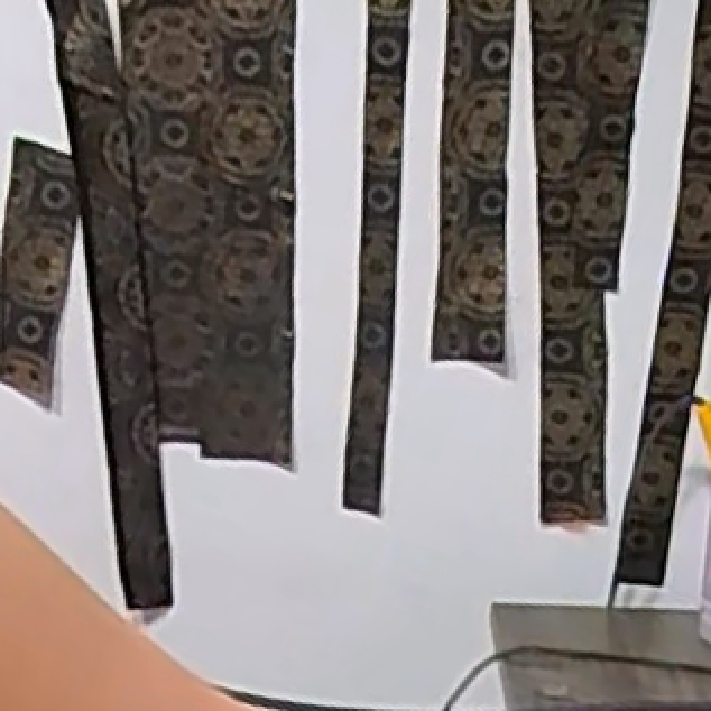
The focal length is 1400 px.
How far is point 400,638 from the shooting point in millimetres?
990

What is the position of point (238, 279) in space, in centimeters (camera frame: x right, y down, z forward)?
(-8.0, -5.2, 96.2)

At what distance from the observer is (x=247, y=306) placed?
96.9 centimetres

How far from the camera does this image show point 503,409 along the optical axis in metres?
0.978

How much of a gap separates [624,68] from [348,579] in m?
0.398

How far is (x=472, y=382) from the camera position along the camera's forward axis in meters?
0.979

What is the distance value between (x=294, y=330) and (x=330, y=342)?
2.6 centimetres

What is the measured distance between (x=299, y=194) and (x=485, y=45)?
0.156 meters

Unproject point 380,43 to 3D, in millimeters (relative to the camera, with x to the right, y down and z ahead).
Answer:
(16, -200, 905)

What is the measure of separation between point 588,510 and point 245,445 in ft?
0.809

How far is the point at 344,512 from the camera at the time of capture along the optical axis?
3.281 feet

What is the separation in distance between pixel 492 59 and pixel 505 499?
301 millimetres

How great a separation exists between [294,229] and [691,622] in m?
0.386

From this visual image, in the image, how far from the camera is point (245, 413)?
98.4 cm

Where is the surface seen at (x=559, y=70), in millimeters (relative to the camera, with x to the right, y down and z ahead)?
(133, -185, 914)

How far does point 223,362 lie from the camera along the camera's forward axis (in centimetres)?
97.7

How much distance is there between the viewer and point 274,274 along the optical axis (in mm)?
959

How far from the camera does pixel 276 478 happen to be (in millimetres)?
988
